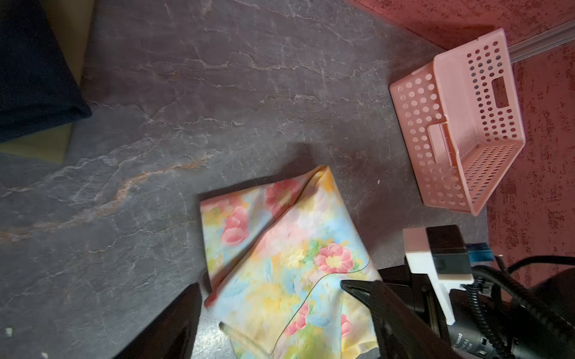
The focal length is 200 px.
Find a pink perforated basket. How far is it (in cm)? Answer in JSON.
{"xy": [460, 124], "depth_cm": 49.6}
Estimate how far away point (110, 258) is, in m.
0.176
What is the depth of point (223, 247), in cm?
20.4
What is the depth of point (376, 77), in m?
0.360
